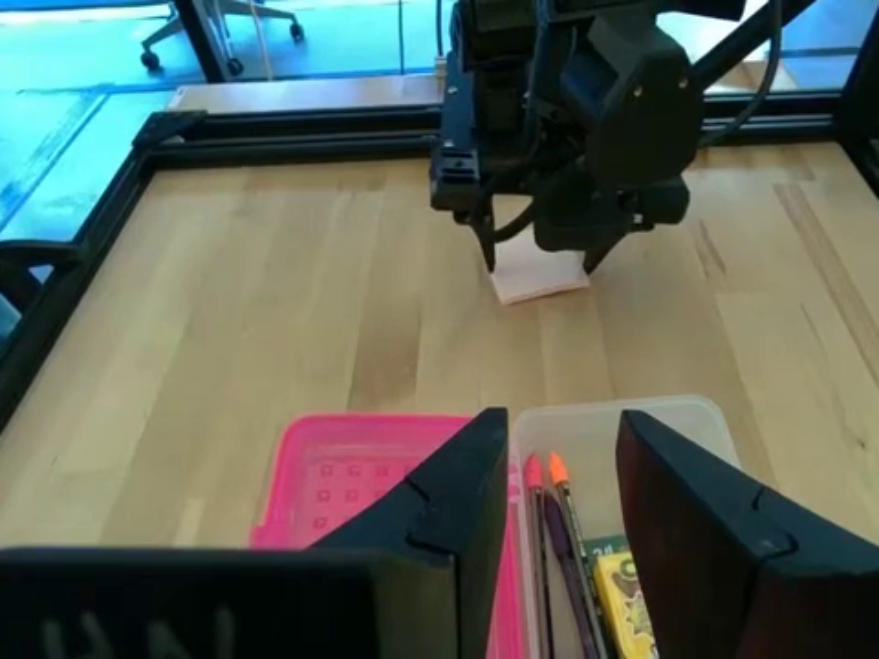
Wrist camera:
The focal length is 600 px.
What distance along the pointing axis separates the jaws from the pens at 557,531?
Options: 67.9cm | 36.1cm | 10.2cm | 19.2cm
19.2cm
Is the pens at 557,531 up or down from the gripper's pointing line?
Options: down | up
down
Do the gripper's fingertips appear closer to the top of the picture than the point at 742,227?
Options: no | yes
no
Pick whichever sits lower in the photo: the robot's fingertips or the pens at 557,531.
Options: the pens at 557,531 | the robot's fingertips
the pens at 557,531
